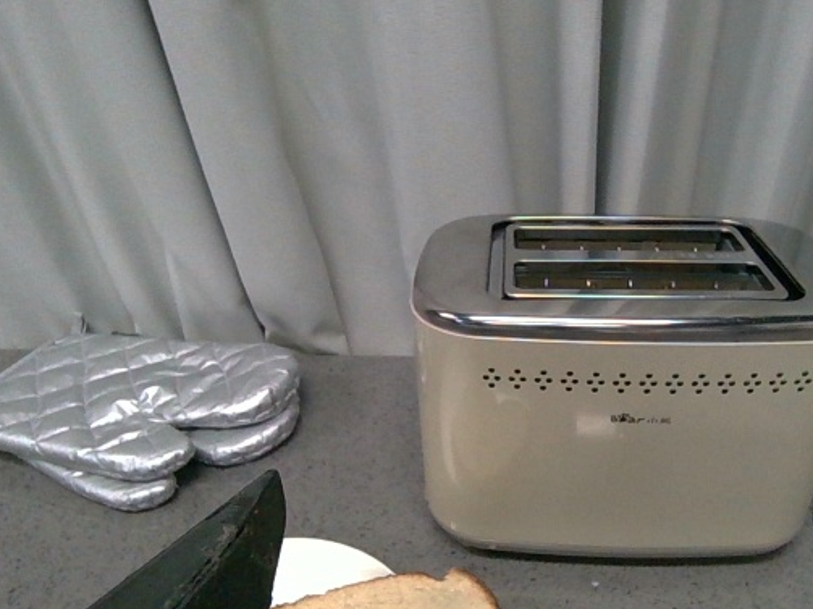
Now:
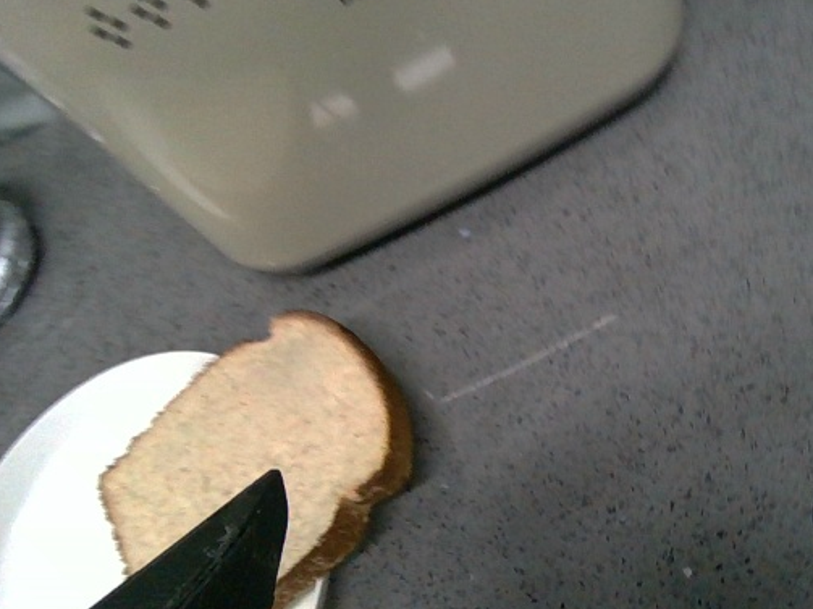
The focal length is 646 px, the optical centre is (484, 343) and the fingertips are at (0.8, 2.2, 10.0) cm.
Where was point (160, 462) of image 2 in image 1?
out of view
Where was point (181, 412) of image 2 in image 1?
[351, 597]
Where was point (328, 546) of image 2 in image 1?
out of view
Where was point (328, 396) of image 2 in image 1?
out of view
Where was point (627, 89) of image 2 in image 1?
[749, 547]
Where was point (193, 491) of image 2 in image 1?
out of view
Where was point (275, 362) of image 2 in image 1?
[438, 599]
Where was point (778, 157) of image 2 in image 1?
out of view
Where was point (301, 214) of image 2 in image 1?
[500, 510]
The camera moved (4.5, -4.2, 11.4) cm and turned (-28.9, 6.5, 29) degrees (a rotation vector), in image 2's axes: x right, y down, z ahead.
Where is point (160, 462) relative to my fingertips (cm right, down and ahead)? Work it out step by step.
Same point in image 1: out of view, so can't triangulate
Depth by eye ≈ 27.2 cm
Right of the camera = (x - centre x) × depth / focal length = (160 - 484) × 27.2 / 646 = -13.6 cm
Down from the camera = (y - centre y) × depth / focal length = (462 - 343) × 27.2 / 646 = 5.0 cm
From the fingertips = (right, down, depth) - fingertips = (-13.6, 5.0, 27.2) - (0.8, 2.2, 10.0) = (-14.4, 2.8, 17.2) cm
Between the fingers? no
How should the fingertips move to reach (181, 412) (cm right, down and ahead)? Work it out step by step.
Same point in image 1: (351, 597)
Lens distortion: small
Without the rotation = (351, 597) rotated by (28.9, -6.5, -29) degrees = (342, 321)
Disparity in x = 342 - 181 = 161 px
Pixels from centre = 342 - 484 = -142 px
Depth = (focal length × move right - pixels from centre × move ahead) / disparity = (646 × 4.5 - (-142) × 11.4) / 161 = (2907 - (-1618.8)) / 161 = 4525.8 / 161 = 28.1 cm
Right of the camera = (x - centre x) × depth / focal length = (181 - 484) × 28.1 / 646 = -13.2 cm
Down from the camera = (y - centre y) × depth / focal length = (412 - 343) × 28.1 / 646 = 3.0 cm
From the fingertips = (right, down, depth) - fingertips = (-13.2, 3.0, 28.1) - (0.8, 2.2, 10.0) = (-14.0, 0.8, 18.1) cm
Between the fingers? no
